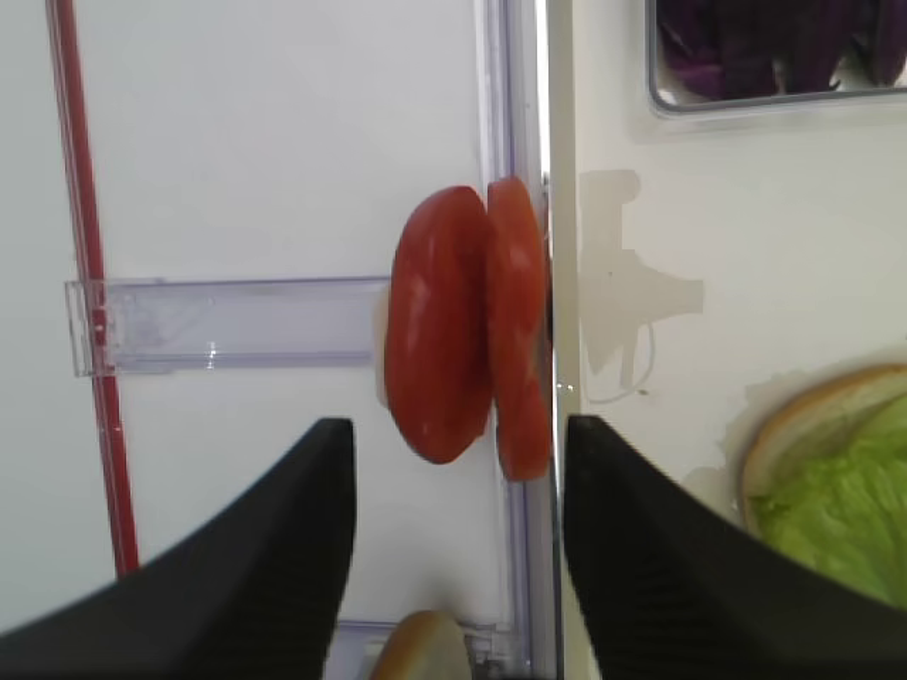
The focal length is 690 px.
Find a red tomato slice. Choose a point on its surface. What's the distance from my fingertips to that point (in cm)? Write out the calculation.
Where the fingertips would meet: pixel (461, 466), depth ≈ 12.1 cm
Red tomato slice: pixel (435, 343), depth ≈ 19.5 cm
Forward = object depth - fingertip depth = 19.5 - 12.1 = 7.4 cm
Right of the fingertips ≈ -0.7 cm
Down from the fingertips ≈ -1.8 cm
Straight-line distance = sqrt(forward^2 + right^2 + down^2) = sqrt(7.4^2 + (-0.7)^2 + (-1.8)^2) = 7.6 cm
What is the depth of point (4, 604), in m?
0.314
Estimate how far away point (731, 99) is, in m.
0.221
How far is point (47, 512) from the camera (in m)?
0.302
